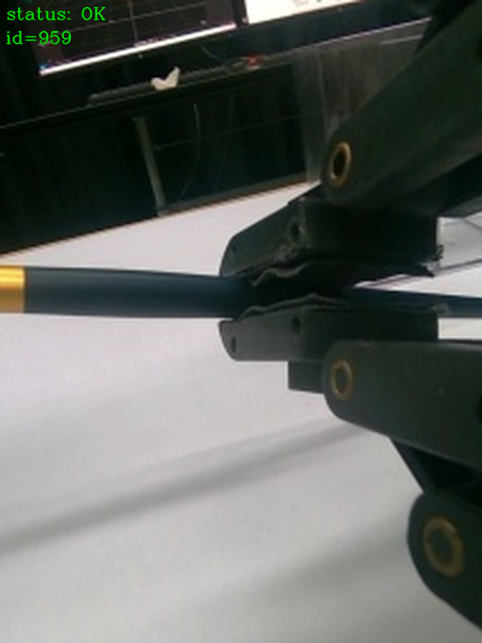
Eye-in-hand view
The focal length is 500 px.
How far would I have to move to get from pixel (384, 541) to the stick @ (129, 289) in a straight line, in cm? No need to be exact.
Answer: About 8 cm
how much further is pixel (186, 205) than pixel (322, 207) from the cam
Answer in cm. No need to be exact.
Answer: About 171 cm
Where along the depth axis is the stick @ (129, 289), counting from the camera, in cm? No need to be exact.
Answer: About 9 cm
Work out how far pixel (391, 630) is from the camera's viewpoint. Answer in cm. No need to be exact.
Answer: About 9 cm
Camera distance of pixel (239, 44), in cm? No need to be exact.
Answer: About 158 cm
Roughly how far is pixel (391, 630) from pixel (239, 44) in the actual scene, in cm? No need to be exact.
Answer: About 175 cm
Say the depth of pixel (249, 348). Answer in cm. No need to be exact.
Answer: About 9 cm
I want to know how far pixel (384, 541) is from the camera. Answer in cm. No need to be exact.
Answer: About 11 cm
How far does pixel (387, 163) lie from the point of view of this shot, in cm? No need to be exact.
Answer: About 6 cm
